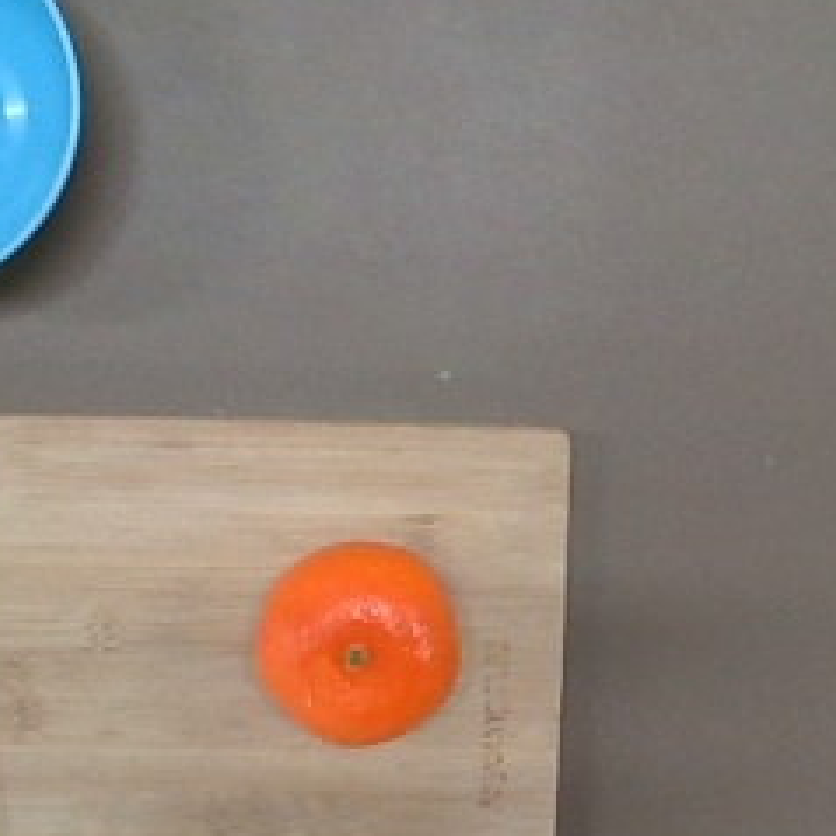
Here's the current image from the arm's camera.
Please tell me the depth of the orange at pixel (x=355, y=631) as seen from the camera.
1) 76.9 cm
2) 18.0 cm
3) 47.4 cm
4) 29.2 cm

3)

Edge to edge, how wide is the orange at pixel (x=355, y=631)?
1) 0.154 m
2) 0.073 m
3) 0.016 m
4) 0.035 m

2)

